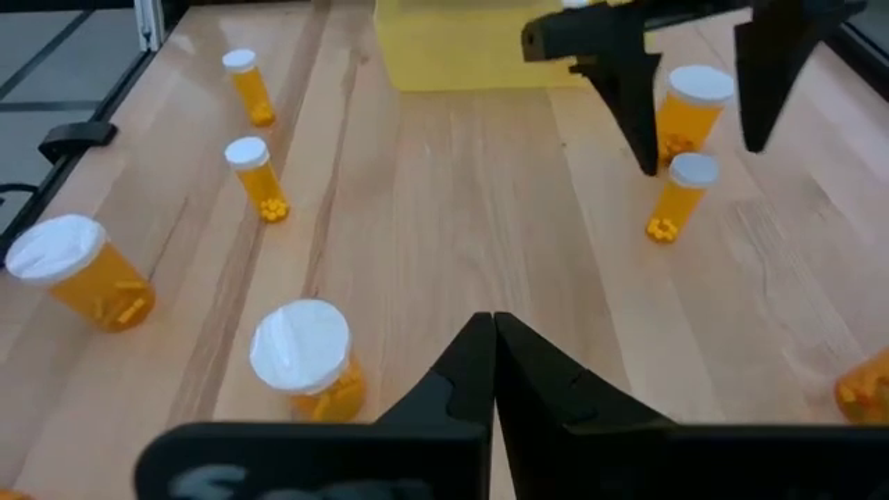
Would pulling the small amber medicine bottle seen at (239,61) to the left bring it closer to the centre of the photo?
No
In photo terms, if a rope tied to the small amber medicine bottle seen at (239,61) is pulled leftwards, does the small amber medicine bottle seen at (239,61) move away from the centre or toward the centre?
Away from the centre
Which edge of the image, left or right, is the white cap seen at (300,346) closer to than the gripper is?
Left
If you slide a card upward over the picture from the bottom, which of the white cap seen at (300,346) or the small amber medicine bottle seen at (239,61) disappears sooner?
The white cap
Cropping away the lower part of the picture bit by bit, which of the small amber medicine bottle seen at (239,61) or the white cap seen at (300,346) is the last to remain?
The small amber medicine bottle
If the gripper's shell got scuffed by the white cap seen at (300,346), which side, left or right in the camera's view, would the scuff most likely be on?
Left
